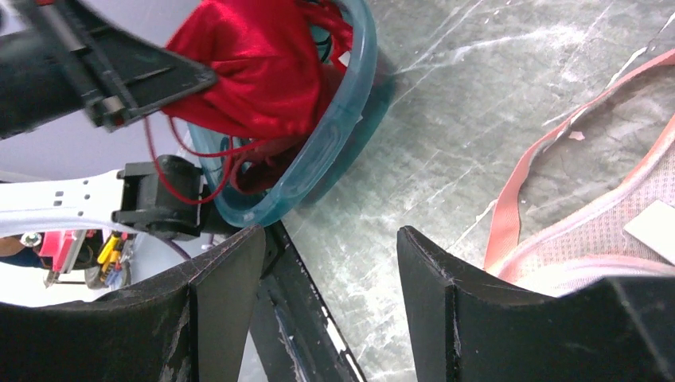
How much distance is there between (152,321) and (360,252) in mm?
277

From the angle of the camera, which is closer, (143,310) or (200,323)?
(143,310)

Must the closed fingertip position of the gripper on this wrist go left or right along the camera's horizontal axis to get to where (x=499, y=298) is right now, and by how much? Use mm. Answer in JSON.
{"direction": "right", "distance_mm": 37}

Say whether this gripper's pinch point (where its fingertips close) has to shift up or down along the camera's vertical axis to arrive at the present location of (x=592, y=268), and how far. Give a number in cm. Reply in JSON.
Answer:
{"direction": "down", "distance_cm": 2.5}

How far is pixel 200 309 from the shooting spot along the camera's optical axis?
0.275 ft

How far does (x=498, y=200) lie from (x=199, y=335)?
0.21 m

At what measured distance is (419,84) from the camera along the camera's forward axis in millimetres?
322

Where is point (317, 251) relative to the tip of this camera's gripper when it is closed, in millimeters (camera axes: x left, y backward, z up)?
(22, -223, -48)

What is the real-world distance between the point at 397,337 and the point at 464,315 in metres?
0.24

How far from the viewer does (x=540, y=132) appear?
243 mm

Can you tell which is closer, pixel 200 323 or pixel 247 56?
pixel 200 323

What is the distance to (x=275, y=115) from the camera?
0.30 meters

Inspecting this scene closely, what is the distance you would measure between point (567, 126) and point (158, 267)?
2.237ft

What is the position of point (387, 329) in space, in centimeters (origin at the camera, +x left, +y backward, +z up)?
(-3.7, -29.7, -12.1)

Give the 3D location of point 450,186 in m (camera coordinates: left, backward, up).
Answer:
(-0.087, -0.281, 0.002)

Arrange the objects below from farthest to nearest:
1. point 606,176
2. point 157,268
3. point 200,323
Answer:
1. point 157,268
2. point 606,176
3. point 200,323

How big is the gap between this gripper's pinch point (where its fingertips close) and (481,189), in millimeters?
161

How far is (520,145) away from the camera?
0.820ft

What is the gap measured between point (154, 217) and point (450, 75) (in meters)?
0.32

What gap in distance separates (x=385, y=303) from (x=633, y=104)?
22.8cm

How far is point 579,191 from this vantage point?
0.721ft

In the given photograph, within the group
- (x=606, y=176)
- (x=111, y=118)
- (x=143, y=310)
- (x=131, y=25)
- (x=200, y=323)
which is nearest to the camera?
(x=143, y=310)

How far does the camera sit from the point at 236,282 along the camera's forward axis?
0.11 m

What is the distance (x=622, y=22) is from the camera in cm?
22.1

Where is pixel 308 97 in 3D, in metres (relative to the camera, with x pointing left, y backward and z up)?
(0.031, -0.300, 0.080)

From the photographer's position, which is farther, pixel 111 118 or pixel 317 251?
pixel 317 251

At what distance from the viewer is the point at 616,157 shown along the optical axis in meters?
0.21
